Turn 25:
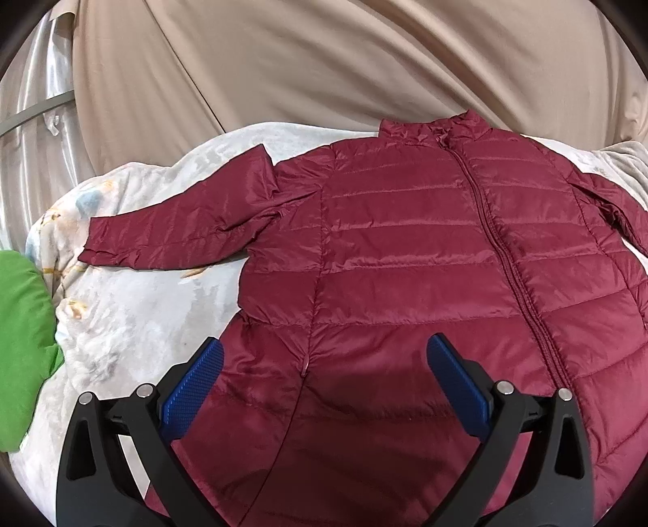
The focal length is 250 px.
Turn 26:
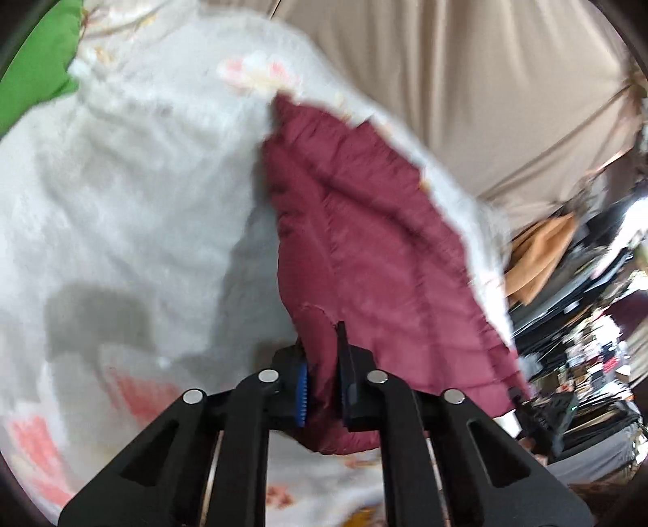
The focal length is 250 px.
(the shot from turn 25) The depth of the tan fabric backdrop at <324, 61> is 326 millimetres.
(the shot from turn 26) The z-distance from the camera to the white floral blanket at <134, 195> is 151 millimetres.
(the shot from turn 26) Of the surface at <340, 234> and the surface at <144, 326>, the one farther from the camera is the surface at <340, 234>.
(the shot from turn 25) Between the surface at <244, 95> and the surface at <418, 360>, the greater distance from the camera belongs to the surface at <244, 95>.
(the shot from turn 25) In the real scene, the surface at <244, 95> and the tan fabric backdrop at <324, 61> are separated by 178 millimetres, point to point.
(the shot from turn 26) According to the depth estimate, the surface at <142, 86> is 184 millimetres from the camera.
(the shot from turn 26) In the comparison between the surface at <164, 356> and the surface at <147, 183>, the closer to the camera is the surface at <164, 356>.
